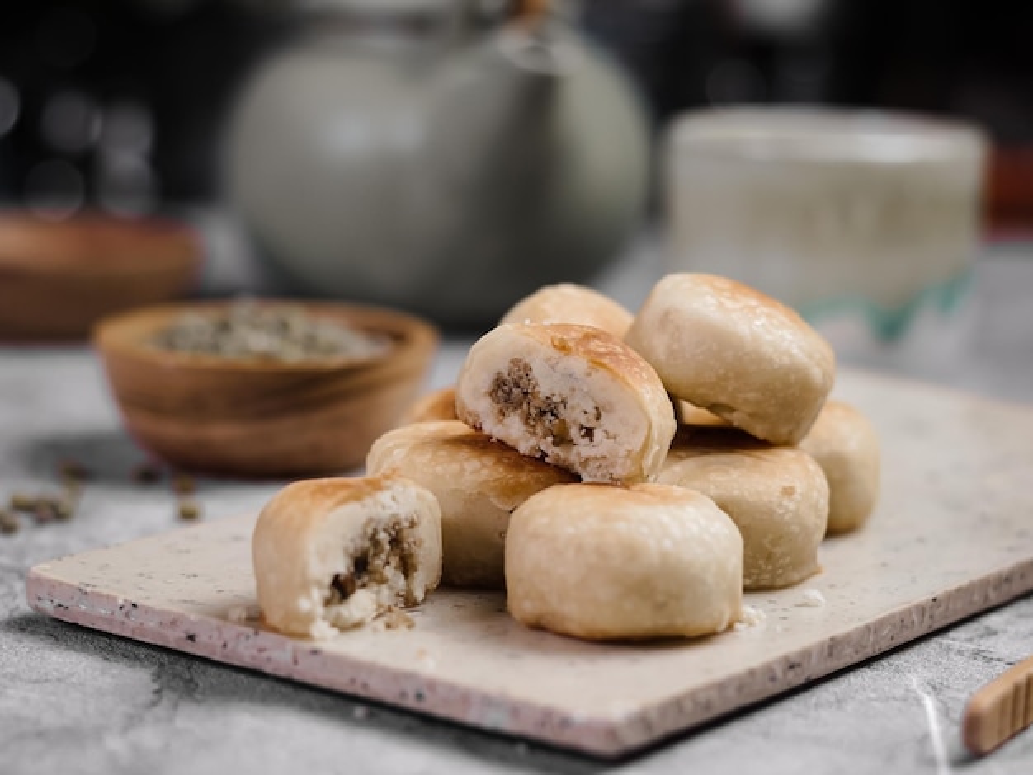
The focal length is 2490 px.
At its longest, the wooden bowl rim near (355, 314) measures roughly 0.090 meters.
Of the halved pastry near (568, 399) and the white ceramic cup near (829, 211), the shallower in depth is the halved pastry.
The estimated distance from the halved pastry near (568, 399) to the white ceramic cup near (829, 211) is 0.250 meters.
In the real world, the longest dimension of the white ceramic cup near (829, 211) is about 0.093 meters.
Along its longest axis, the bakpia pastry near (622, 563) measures 0.045 meters.
